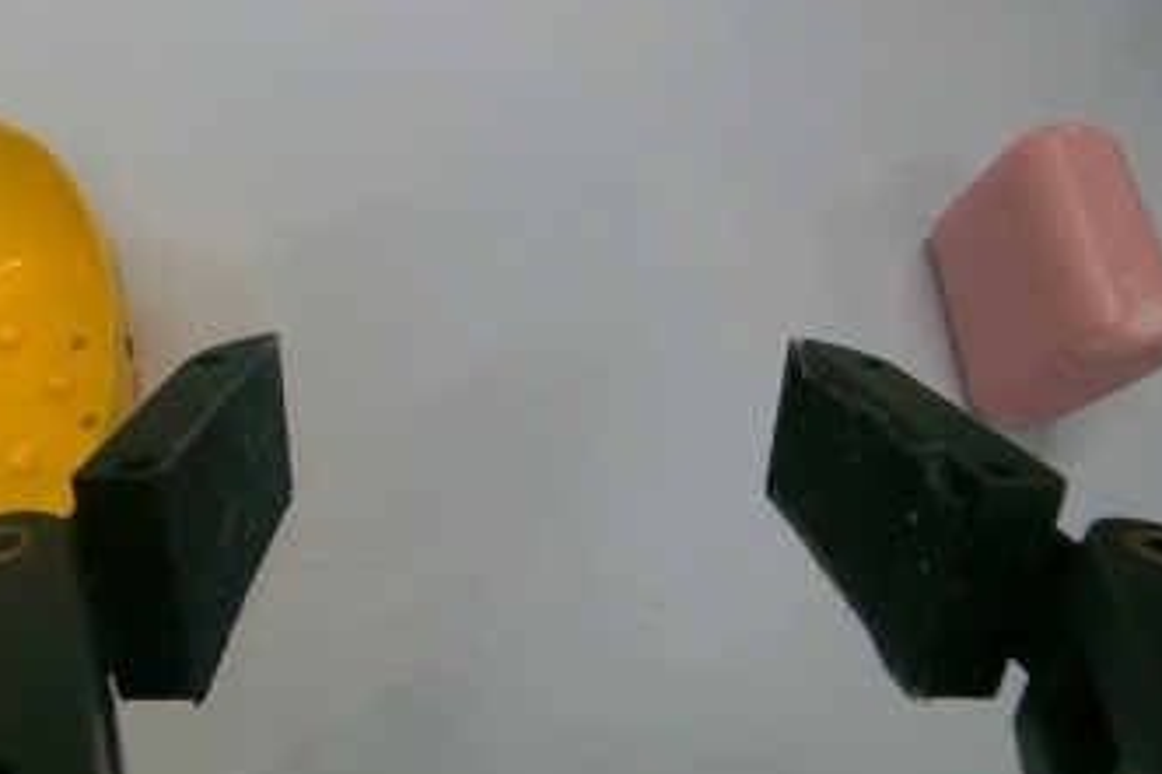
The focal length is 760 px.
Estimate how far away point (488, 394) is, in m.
0.23
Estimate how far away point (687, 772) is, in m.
0.19
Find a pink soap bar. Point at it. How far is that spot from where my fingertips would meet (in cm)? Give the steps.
Where the fingertips would meet: at (516, 373), depth ≈ 10.8 cm
Pink soap bar: at (1069, 309), depth ≈ 20.1 cm
Forward = object depth − fingertip depth = 20.1 − 10.8 = 9.3 cm
Right of the fingertips ≈ 15.1 cm
Down from the fingertips ≈ -2.1 cm
Distance = √(forward² + right² + down²) = √(9.3² + 15.1² + (-2.1)²) = 17.9 cm
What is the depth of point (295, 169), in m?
0.26
